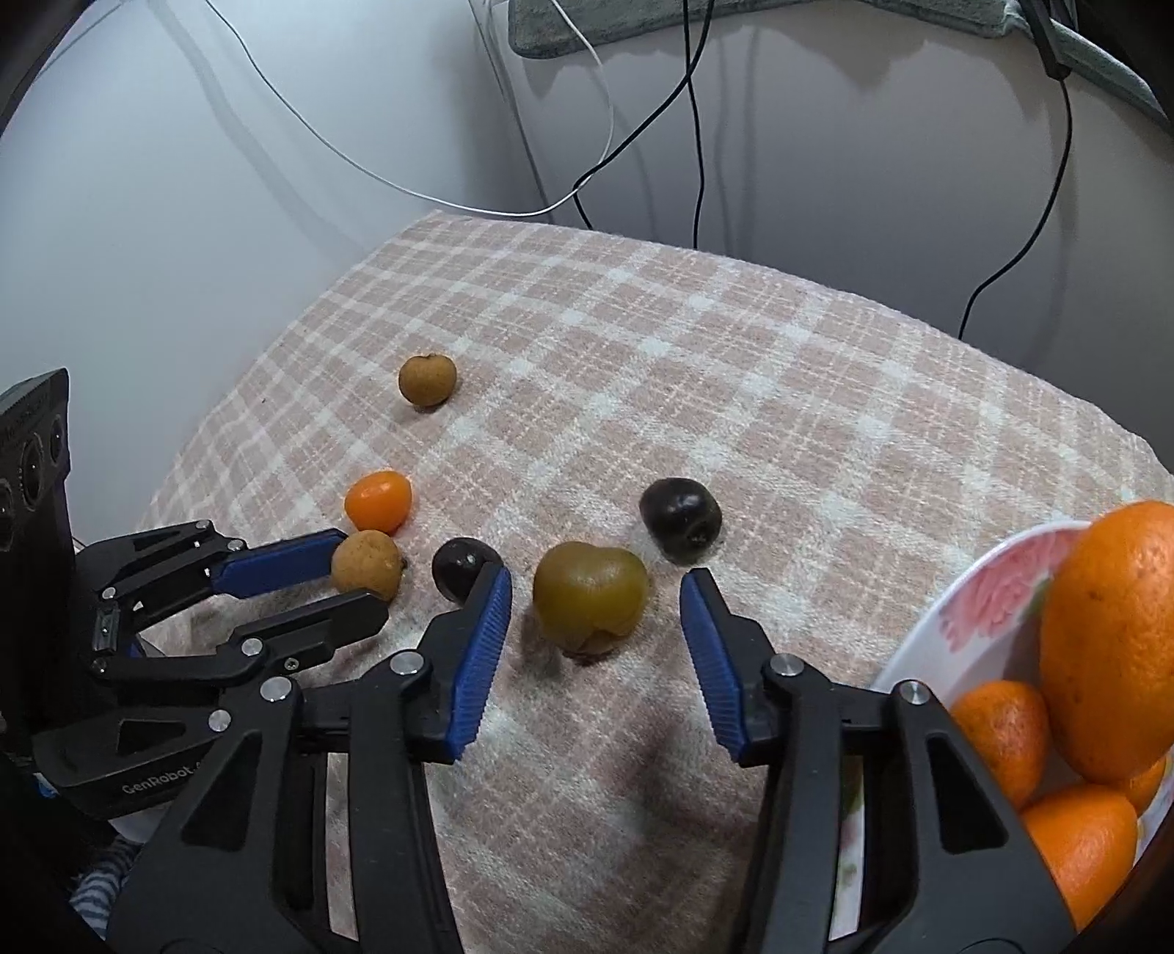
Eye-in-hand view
If the floral plate at pixel (952, 657) were pushed a little toward the right edge of the frame, would it get farther from the centre?
[a] no
[b] yes
[b] yes
If one sentence says the floral plate at pixel (952, 657) is not left of centre and another says the floral plate at pixel (952, 657) is not right of centre, which sentence is correct, the second or the first?
[a] the second
[b] the first
[b] the first
